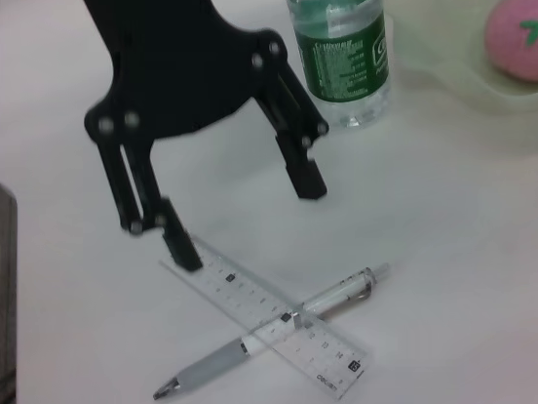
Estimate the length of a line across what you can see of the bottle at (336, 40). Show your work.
True size ~ 5.5 cm
Edge pixels: (298, 44), (384, 37)
Size in the image = sqrt((384 - 298)**2 + (44 - 37)**2) = 86 px
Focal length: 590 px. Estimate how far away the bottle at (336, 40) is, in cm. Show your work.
Distance = focal length * true size / size in the image = 590 * 5.5 / 86 = 37.7 cm
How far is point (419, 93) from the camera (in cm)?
44.1
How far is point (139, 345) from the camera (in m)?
0.352
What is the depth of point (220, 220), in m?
0.402
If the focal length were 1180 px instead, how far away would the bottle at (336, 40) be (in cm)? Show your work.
Distance = focal length * true size / size in the image = 1180 * 5.5 / 86 = 75.5 cm
